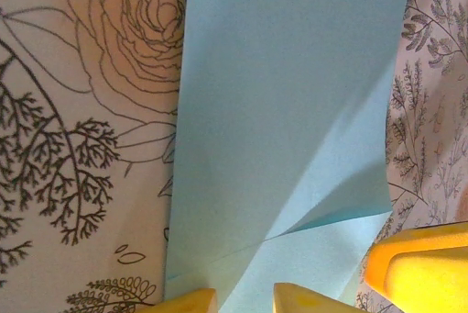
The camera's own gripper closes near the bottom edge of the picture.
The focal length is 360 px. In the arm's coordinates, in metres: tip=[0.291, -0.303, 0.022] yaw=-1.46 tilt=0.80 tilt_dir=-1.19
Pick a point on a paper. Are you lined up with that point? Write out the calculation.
Paper: at (293, 32)
Going straight down, the gripper lands at: (228, 291)
Error right in the picture ≈ 0.023 m
Error up in the picture ≈ 0.069 m
Picture right, in the arm's axes = (cos(yaw), sin(yaw)) = (cos(-1.46), sin(-1.46)) = (0.111, -0.994)
Picture up, in the arm's axes = (-sin(yaw), cos(yaw)) = (0.994, 0.111)
Move = error right × picture right + error up × picture up = 0.023 × (0.111, -0.994) + 0.069 × (0.994, 0.111) = (0.071, -0.015) m
Goal = tip + move = (0.291, -0.303) + (0.071, -0.015) = (0.362, -0.318) m
Distance to move = √(0.071² + (-0.015)²) = 0.073 m
Lined up (within 0.02 m)? 0.073 ≥ 0.02, so no
